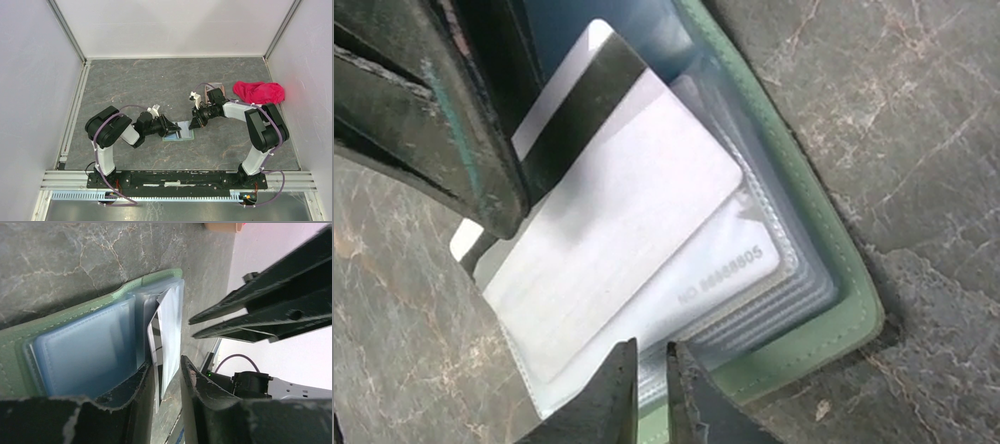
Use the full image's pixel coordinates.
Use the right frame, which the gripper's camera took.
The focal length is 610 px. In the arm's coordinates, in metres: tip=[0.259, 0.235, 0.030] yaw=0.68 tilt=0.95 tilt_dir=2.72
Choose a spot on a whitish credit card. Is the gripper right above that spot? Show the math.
Whitish credit card: at (627, 227)
Where the gripper would land: (659, 350)
Gap right in the image ≈ -0.007 m
Gap up in the image ≈ 0.030 m
Image right, in the arm's axes = (cos(yaw), sin(yaw)) = (cos(0.68), sin(0.68)) = (0.778, 0.629)
Image up, in the arm's axes = (-sin(yaw), cos(yaw)) = (-0.629, 0.778)
Move = gap right × image right + gap up × image up = -0.007 × (0.778, 0.629) + 0.030 × (-0.629, 0.778) = (-0.024, 0.019) m
New position = tip + move = (0.259, 0.235) + (-0.024, 0.019) = (0.235, 0.254) m
Distance to move = √((-0.024)² + 0.019²) = 0.031 m
Lined up (within 0.02 m)? 0.031 ≥ 0.02, so no
